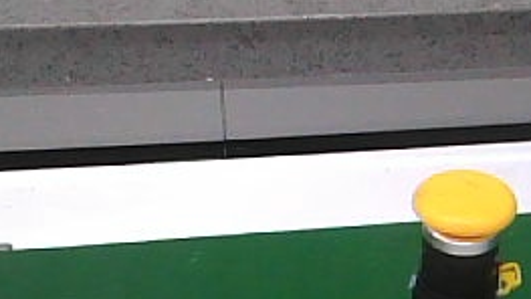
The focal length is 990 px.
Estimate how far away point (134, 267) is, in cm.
44.2
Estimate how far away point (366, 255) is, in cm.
45.1
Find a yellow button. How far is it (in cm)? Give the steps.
Pixel: (467, 207)
Opposite edges: (414, 205), (515, 205)
Apparent size = 515 − 414 = 101 px
Physical size ≈ 3.6 cm
Distance from the camera = focal length × physical size / apparent size = 990 × 3.6 / 101 = 35.3 cm
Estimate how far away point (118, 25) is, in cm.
57.4
